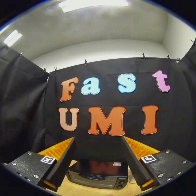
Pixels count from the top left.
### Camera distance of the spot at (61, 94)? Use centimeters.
103.6

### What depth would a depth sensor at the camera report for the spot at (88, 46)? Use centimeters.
211.8

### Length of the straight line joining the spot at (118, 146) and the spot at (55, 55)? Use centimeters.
311.9

